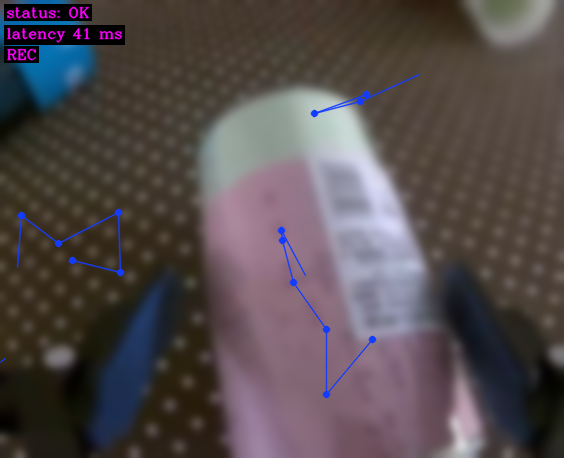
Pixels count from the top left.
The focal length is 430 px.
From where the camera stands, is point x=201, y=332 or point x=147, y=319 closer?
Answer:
point x=147, y=319
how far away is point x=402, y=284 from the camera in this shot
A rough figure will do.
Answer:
~10 cm
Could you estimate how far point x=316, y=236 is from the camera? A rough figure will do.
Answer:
~10 cm
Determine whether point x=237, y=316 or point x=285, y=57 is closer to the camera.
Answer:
point x=237, y=316
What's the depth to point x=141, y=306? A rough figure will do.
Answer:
~9 cm
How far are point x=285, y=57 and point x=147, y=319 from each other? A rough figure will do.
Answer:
~21 cm
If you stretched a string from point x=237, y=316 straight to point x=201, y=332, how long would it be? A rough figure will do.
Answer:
~7 cm
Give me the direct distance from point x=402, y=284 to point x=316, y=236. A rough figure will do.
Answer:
~2 cm
